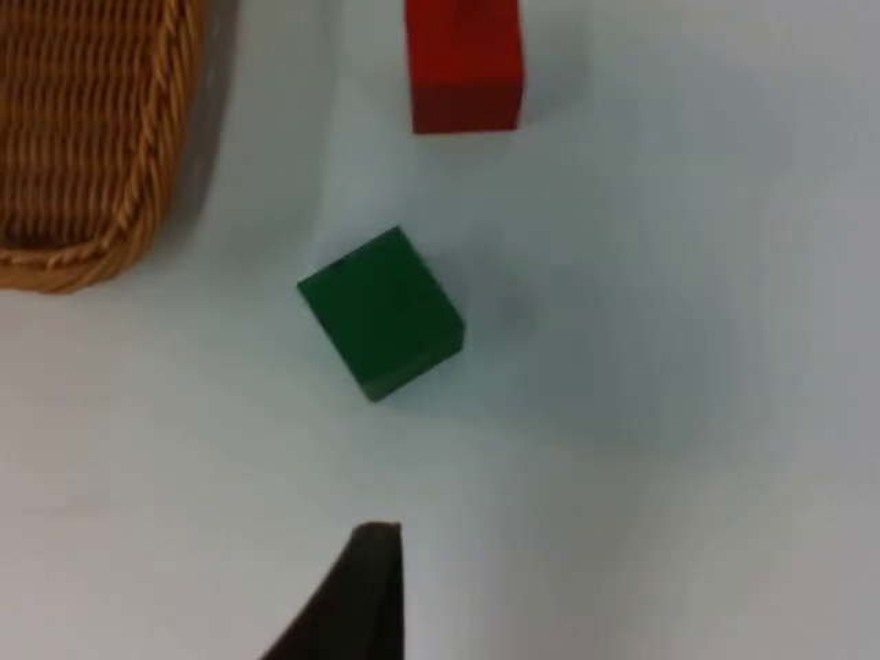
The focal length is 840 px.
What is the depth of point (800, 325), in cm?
37.9
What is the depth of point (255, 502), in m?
0.359
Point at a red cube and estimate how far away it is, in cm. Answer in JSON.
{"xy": [465, 62], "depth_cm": 35.3}
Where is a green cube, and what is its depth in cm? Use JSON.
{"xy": [381, 314], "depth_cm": 33.0}
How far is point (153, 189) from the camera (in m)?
0.320
